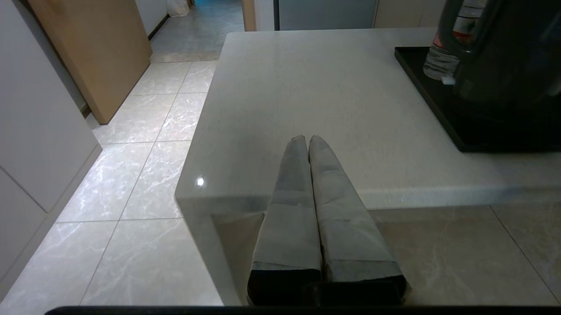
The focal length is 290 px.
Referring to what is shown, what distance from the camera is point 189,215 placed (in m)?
0.39

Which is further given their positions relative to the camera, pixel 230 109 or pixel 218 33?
pixel 218 33

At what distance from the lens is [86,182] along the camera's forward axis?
153.0 cm

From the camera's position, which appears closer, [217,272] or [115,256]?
[217,272]

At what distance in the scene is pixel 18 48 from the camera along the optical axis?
1.21 meters

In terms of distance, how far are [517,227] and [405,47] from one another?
3.818ft

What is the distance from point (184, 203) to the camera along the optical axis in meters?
0.37

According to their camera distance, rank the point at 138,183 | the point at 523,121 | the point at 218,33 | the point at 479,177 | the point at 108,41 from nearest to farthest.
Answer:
the point at 479,177
the point at 523,121
the point at 138,183
the point at 108,41
the point at 218,33

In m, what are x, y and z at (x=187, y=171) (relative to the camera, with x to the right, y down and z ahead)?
(-0.126, 0.012, 0.389)

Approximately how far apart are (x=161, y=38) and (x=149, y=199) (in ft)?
8.50

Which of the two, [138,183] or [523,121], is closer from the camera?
[523,121]

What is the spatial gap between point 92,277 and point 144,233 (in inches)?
9.91

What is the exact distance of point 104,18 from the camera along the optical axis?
2.02 meters

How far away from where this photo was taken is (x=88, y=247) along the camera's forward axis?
125.9cm

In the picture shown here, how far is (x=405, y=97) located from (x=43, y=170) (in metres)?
1.53

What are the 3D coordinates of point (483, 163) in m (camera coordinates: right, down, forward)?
(0.284, 0.001, 0.402)

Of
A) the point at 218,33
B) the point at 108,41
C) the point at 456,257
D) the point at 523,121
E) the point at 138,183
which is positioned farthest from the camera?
the point at 218,33

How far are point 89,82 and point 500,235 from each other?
7.809 ft

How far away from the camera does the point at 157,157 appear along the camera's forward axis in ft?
5.53

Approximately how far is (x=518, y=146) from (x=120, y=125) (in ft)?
6.86

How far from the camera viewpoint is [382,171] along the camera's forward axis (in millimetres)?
390

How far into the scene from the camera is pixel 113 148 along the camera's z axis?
5.721 ft

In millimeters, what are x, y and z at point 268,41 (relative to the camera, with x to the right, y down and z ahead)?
(-33, -311, 737)
